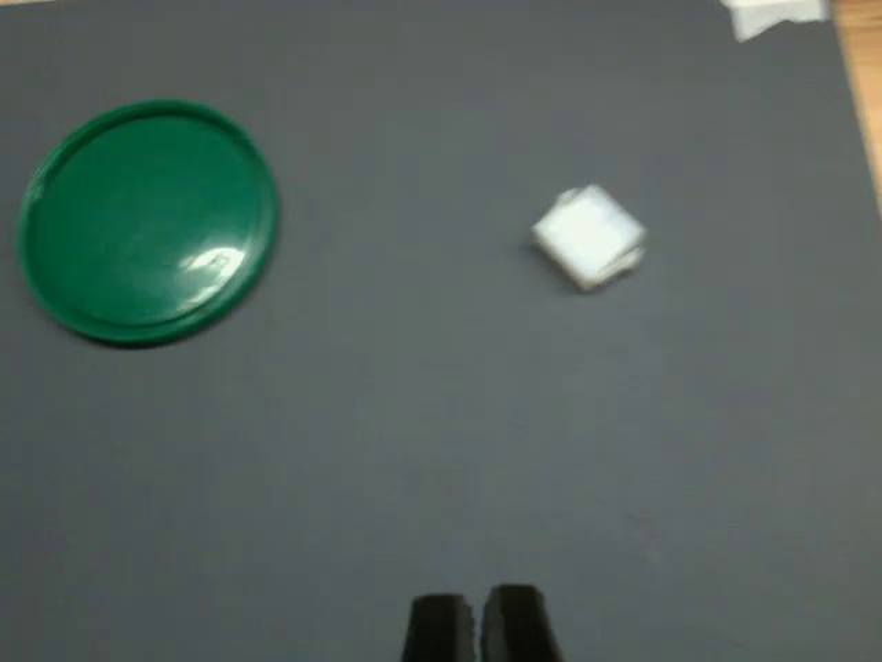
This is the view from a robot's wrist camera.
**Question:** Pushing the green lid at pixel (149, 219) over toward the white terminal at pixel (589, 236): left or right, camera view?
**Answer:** Right

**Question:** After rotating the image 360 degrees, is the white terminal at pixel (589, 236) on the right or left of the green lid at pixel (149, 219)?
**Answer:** Right

